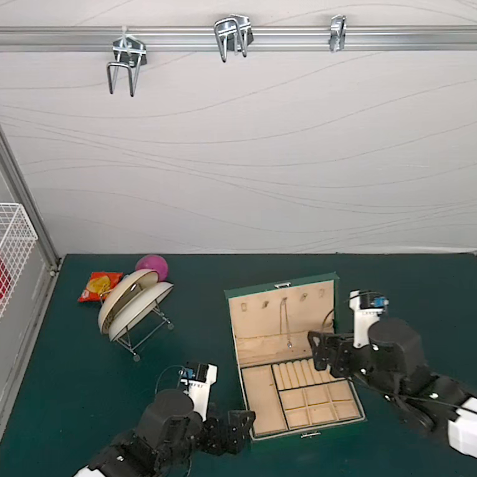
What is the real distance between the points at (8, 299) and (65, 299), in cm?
42.0
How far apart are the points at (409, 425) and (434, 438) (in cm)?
3.5
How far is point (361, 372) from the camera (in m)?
0.700
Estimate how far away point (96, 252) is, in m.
1.241
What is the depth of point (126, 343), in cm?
101.2
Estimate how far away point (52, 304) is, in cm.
114.6
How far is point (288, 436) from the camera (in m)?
0.859
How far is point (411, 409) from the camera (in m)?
0.604
